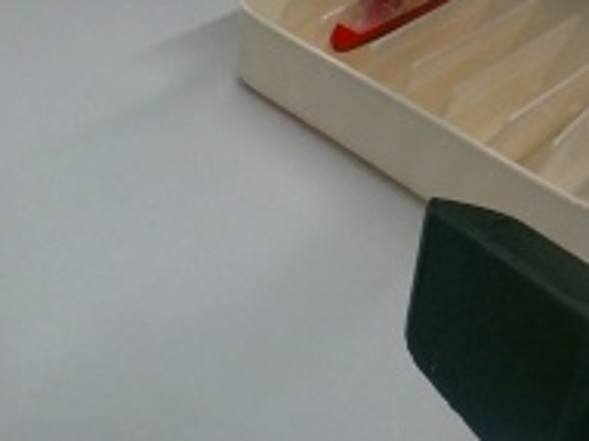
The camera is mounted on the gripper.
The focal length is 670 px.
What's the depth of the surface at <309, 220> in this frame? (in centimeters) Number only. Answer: 34.0
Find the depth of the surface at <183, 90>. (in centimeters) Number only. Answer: 39.7
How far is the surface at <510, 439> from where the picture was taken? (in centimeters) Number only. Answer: 9.2
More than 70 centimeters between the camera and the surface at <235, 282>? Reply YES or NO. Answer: NO.
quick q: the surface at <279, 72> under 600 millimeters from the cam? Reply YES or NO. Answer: YES.
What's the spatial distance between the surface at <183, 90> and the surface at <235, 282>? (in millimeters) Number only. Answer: 148
